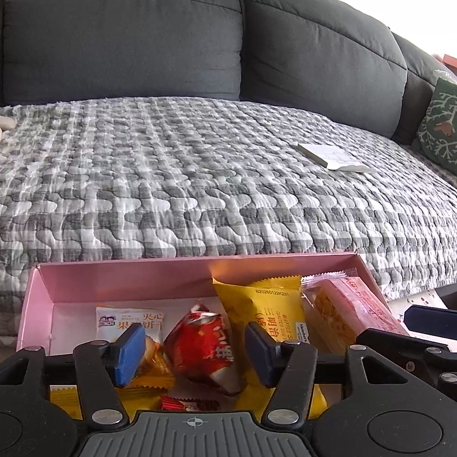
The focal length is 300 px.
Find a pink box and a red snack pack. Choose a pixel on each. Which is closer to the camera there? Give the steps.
Pink box: at (64, 294), depth ≈ 20.3 cm
Red snack pack: at (198, 351), depth ≈ 16.9 cm
Comparison: 16.9 < 20.3
Closer: red snack pack
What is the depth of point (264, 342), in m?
0.112
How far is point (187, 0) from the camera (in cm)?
50.9
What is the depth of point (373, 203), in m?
0.308
